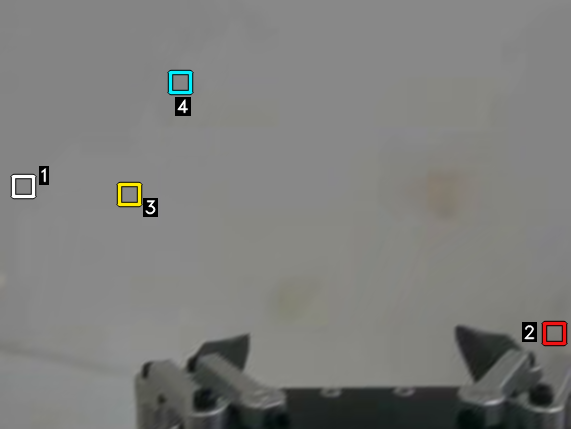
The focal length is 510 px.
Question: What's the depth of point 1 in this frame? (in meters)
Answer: 0.643

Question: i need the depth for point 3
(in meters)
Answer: 0.645

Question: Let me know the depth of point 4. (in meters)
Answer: 0.634

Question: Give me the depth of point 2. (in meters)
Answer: 0.670

